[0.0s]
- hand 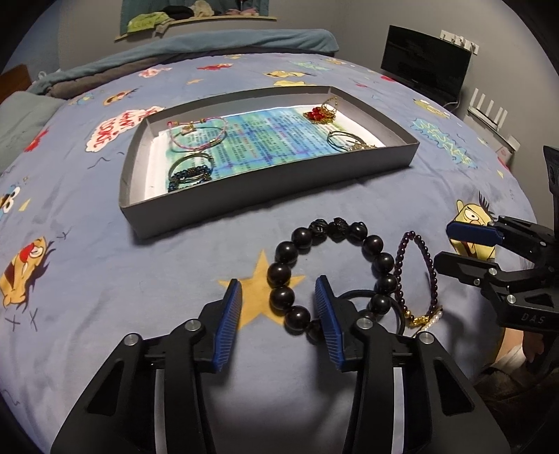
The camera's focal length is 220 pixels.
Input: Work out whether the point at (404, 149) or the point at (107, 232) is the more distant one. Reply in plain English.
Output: The point at (404, 149) is further away.
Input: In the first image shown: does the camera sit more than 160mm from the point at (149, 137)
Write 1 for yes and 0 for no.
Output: 1
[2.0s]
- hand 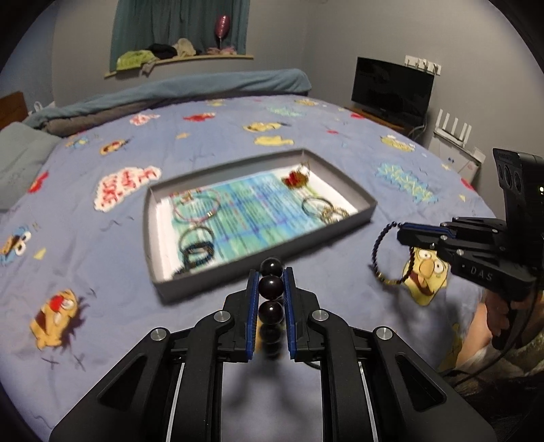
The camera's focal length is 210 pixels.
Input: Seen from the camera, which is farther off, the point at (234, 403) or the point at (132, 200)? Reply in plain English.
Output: The point at (132, 200), by depth.
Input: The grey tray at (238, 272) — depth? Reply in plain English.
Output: 207mm or so.
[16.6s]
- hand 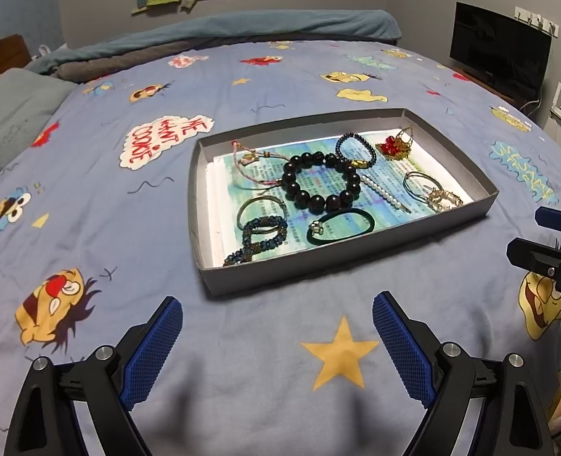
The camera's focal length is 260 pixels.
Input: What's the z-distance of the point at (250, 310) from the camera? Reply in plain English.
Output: Approximately 177mm.
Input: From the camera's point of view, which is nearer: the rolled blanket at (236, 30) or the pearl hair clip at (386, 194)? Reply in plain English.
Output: The pearl hair clip is nearer the lens.
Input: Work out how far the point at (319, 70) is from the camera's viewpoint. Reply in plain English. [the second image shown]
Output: Depth: 1844mm.
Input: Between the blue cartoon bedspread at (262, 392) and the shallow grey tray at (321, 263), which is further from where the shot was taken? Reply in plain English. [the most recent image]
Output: Farther: the shallow grey tray
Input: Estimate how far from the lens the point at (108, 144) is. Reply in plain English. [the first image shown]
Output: Depth: 227mm.
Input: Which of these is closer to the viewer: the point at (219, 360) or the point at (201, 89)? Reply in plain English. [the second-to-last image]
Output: Looks like the point at (219, 360).
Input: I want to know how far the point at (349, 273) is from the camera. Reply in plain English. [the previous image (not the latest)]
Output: About 221mm from the camera.
